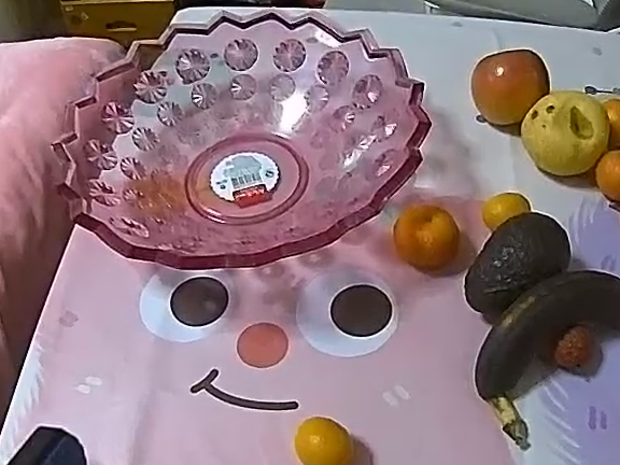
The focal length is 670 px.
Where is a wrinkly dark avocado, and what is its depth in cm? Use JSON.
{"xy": [515, 262], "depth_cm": 41.6}
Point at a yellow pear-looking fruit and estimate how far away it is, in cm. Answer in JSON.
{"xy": [563, 135], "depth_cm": 49.0}
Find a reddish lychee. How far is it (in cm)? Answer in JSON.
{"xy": [577, 350], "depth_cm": 40.3}
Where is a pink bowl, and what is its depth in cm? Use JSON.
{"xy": [245, 165], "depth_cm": 53.0}
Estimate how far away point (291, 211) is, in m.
0.502
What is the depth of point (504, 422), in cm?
39.4
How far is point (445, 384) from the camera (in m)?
0.416
